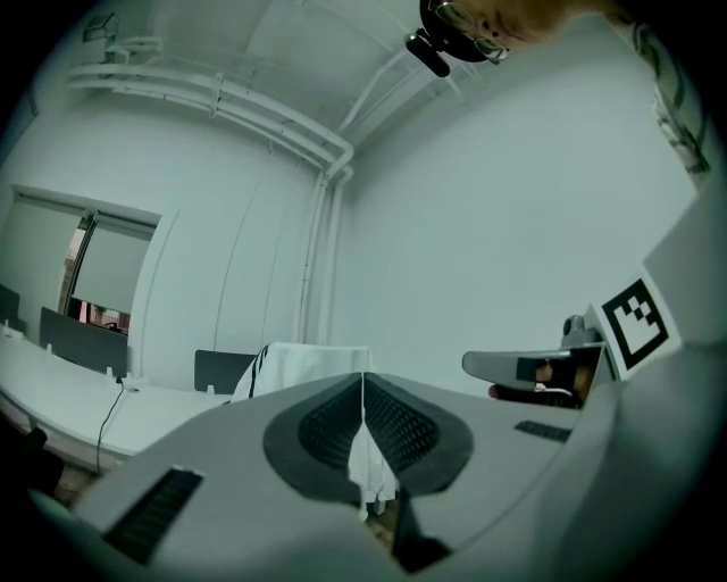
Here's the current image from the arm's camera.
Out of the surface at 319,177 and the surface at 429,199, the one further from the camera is the surface at 319,177.
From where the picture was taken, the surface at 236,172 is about 1.02 metres away.
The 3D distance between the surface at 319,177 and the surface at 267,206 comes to 0.62 metres.
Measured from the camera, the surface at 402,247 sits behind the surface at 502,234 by 0.48 metres.
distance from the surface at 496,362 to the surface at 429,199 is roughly 1.23 metres
